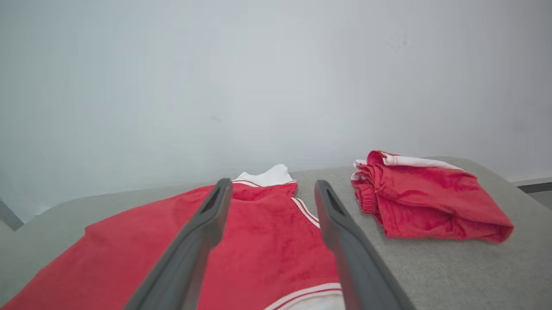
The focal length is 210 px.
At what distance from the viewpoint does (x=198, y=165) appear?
2.459 ft

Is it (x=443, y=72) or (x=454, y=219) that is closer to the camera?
(x=454, y=219)

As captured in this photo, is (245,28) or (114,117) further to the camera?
(114,117)

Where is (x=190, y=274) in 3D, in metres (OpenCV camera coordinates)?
(-0.029, 0.035, 0.071)

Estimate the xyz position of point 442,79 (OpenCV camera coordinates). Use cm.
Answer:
(43.4, -24.0, 53.2)

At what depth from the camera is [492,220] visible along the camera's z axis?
21.5 centimetres

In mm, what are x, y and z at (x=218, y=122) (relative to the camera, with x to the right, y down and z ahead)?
(-177, -156, 663)

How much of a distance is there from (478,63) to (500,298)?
1.918 feet

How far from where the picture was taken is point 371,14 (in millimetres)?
489

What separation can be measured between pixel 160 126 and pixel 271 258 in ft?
2.091

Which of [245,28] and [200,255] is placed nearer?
[200,255]

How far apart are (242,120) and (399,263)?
1.806 ft

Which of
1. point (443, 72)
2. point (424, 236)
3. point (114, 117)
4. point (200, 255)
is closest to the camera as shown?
point (200, 255)

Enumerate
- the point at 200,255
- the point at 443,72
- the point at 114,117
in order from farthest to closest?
the point at 114,117 > the point at 443,72 > the point at 200,255

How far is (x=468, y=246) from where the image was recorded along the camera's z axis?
0.764 feet

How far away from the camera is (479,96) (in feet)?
1.772

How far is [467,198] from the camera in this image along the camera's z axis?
258mm

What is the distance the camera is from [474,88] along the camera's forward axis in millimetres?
532

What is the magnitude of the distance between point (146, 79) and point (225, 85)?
0.801 ft

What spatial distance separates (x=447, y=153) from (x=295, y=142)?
46.3 cm

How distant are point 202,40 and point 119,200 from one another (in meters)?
0.471

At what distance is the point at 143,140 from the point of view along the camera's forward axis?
72.7 centimetres

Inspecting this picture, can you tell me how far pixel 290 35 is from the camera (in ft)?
1.740
